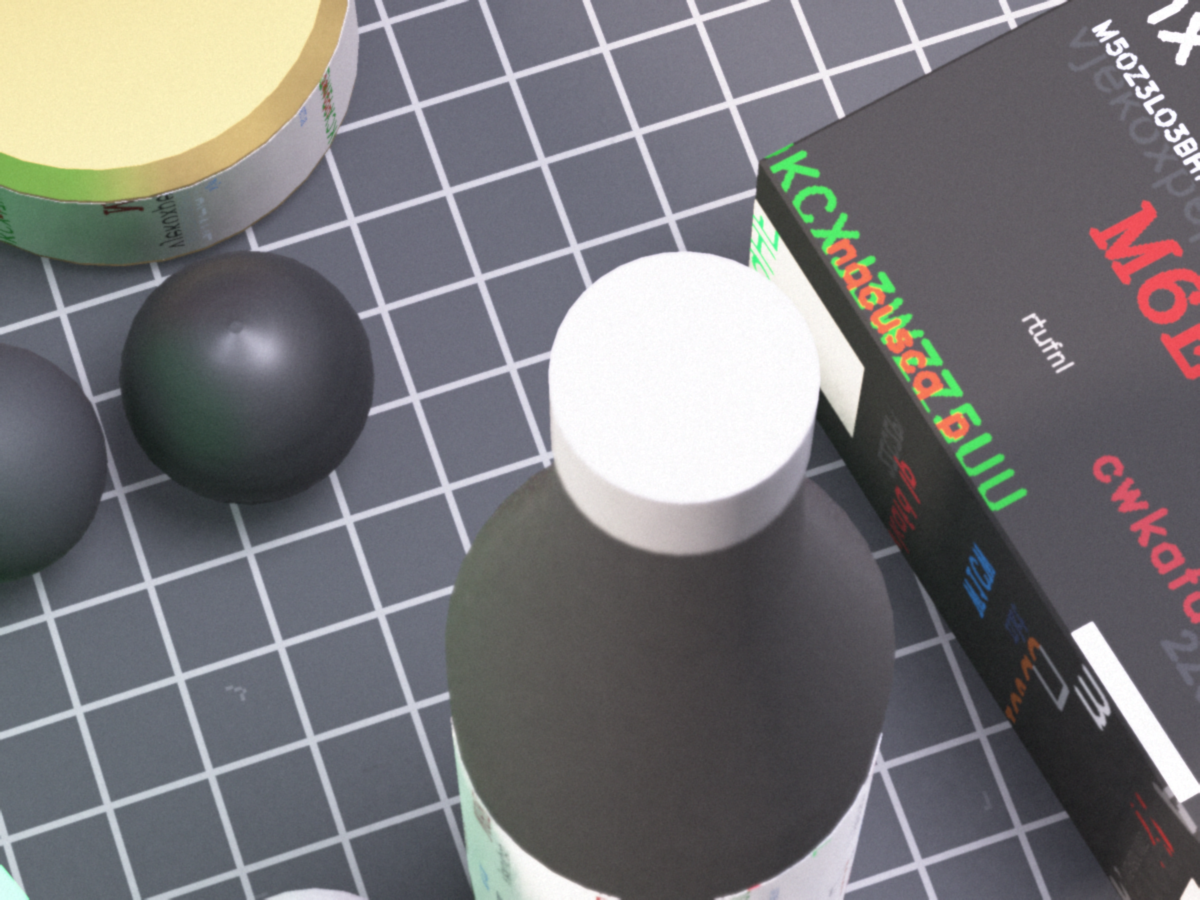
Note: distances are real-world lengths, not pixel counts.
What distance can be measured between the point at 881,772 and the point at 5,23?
0.196 m

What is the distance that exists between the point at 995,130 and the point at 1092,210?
0.021m

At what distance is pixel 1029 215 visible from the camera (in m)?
0.630

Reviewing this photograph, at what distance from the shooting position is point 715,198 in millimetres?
699

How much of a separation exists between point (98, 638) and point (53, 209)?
2.89 inches

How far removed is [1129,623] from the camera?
605mm

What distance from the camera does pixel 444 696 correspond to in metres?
0.665

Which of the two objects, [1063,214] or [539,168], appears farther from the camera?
[539,168]

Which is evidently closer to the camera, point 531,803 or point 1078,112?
point 531,803

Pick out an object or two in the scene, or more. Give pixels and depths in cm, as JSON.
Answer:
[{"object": "ball", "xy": [247, 377], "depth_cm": 64.2}]

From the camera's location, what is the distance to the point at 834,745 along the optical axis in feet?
1.672

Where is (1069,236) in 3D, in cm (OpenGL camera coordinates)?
(7.5, 3.4, -62.9)

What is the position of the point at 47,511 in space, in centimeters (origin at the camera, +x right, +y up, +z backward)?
(-9.1, -1.0, -64.5)

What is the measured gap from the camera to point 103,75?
0.668 meters

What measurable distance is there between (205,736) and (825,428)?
4.68 inches

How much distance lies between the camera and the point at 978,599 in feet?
2.106

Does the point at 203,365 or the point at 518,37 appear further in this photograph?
the point at 518,37

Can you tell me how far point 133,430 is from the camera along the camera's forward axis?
0.657 meters
